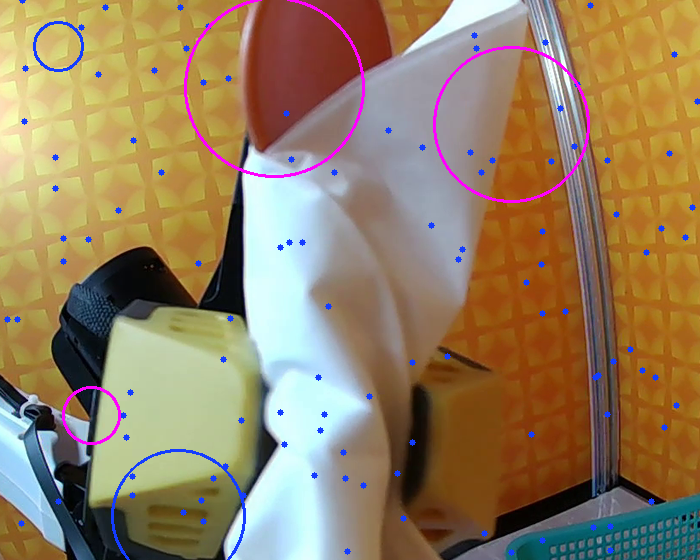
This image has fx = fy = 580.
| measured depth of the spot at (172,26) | 65.8 cm |
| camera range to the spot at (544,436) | 81.1 cm |
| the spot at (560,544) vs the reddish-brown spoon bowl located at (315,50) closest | the reddish-brown spoon bowl located at (315,50) |
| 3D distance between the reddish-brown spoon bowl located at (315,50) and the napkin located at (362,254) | 3.5 cm |
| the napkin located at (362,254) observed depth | 8.0 cm |
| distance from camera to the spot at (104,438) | 9.6 cm |
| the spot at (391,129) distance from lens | 8.5 cm |
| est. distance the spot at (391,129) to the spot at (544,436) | 82.3 cm |
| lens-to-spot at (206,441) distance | 8.5 cm |
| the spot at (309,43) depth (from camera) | 8.6 cm |
